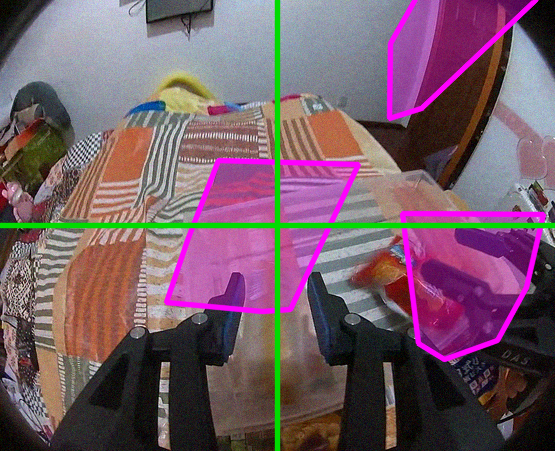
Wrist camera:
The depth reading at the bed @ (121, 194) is 366mm.
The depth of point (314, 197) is 268mm.
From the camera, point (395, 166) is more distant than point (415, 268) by 299mm.
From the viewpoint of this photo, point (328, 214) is 250mm away.
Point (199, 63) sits 983mm from the camera.
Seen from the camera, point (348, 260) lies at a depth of 211mm.
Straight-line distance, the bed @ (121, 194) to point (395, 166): 637mm.
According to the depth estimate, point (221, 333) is 69mm from the camera.
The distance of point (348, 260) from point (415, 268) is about 73mm.
